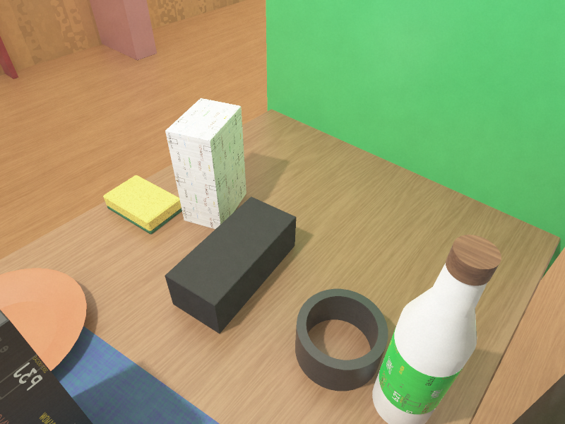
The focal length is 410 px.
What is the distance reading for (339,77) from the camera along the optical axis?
0.71m

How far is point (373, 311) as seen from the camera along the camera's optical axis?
1.458 ft

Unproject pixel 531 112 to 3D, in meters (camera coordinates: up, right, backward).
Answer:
(0.131, 0.328, -0.537)

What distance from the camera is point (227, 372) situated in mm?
442

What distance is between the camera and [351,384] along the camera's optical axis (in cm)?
42.0

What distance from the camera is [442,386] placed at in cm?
33.6

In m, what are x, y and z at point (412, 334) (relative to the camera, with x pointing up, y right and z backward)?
(-0.095, 0.101, -0.315)

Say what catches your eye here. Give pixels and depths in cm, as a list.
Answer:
- bottle (435,335): 30.1 cm
- box (208,161): 51.5 cm

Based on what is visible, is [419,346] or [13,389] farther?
[419,346]

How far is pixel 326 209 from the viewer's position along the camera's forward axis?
635 millimetres

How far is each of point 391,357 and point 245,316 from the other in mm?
196

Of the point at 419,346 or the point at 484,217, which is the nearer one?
the point at 419,346

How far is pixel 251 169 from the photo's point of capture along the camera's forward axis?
2.325ft

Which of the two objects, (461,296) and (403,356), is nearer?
(461,296)

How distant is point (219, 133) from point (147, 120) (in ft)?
6.73

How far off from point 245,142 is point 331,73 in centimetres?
19.9

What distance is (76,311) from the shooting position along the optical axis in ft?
1.56

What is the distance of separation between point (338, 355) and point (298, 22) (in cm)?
54.8
